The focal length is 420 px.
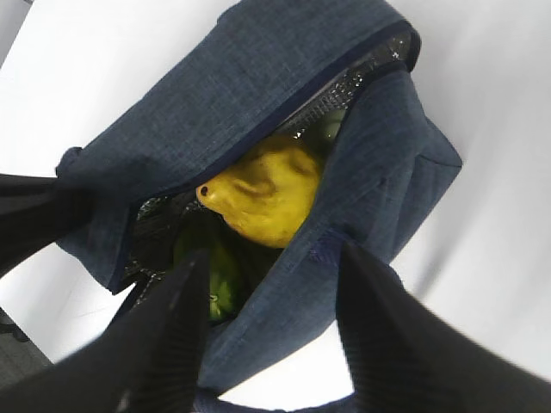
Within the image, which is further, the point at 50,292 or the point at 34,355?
the point at 34,355

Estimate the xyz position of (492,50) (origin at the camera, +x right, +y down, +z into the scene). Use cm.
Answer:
(16.2, -10.6, 32.1)

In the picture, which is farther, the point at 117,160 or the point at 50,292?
the point at 50,292

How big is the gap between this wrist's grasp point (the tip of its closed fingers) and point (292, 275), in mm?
62

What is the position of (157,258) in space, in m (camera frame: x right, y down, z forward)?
(-0.089, 0.050, 0.314)

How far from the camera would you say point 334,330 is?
34.8 centimetres

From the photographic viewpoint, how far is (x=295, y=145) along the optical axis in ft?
0.813

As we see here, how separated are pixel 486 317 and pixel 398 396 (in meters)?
0.274

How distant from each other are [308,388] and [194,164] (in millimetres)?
248

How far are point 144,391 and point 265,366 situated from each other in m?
0.171

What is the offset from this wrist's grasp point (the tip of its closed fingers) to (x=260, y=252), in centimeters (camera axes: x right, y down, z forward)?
(-0.9, 1.3, 14.2)

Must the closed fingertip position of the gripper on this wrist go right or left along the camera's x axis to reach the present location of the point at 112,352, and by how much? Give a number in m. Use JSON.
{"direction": "left", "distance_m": 0.026}

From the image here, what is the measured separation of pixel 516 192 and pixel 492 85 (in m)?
0.081

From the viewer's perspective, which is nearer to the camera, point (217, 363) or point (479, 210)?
point (217, 363)

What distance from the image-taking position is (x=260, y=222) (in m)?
0.244

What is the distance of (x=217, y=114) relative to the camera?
0.185m

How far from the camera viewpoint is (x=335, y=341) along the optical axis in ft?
1.141

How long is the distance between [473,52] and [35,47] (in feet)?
1.641

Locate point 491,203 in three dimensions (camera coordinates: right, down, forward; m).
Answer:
(0.156, 0.009, 0.312)

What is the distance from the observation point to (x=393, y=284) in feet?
0.313

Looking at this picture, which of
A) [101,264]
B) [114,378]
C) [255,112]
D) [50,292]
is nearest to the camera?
[114,378]

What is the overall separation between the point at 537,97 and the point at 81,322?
0.472 m

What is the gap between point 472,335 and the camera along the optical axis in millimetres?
310

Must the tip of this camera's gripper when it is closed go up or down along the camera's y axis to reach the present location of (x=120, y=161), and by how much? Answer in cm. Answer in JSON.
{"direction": "up", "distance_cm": 4.0}

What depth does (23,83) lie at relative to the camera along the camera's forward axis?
533 mm

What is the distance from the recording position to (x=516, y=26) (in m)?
0.316

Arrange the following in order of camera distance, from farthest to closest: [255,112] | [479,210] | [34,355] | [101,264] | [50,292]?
[34,355], [50,292], [479,210], [101,264], [255,112]
